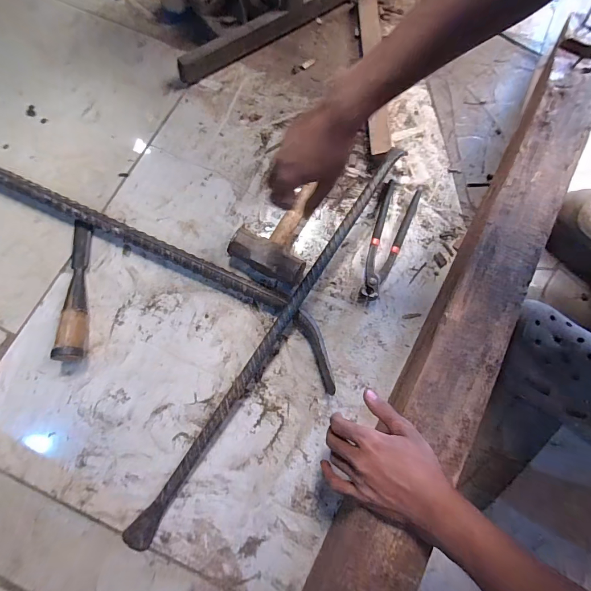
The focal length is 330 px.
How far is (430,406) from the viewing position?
383 millimetres

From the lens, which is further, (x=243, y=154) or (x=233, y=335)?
(x=243, y=154)

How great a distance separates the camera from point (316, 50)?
2.217ft

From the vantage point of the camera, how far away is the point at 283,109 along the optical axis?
634 mm

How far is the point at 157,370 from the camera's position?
19.51 inches

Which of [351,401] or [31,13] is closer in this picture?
[351,401]

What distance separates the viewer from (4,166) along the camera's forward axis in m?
0.580

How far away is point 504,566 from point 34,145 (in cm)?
87.3

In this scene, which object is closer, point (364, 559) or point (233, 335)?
point (364, 559)

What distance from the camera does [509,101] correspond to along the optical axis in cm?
66.9

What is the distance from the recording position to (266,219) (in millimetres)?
569

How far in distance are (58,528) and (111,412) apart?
0.151 m

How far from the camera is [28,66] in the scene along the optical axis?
2.082ft

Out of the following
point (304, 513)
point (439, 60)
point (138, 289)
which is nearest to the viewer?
point (439, 60)

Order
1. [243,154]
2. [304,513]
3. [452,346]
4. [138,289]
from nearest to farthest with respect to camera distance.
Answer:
[452,346]
[304,513]
[138,289]
[243,154]

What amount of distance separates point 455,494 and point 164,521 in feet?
1.210

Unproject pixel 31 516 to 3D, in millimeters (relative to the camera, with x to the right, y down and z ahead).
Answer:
(-349, 293, 440)

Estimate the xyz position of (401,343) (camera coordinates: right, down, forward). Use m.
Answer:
(0.168, 0.076, 0.525)

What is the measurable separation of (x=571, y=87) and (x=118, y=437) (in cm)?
86.1

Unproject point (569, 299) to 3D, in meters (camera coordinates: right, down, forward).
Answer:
(0.458, 0.007, 0.558)

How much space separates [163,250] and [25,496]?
380mm

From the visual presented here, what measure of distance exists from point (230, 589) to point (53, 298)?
486mm

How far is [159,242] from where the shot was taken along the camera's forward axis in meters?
0.523
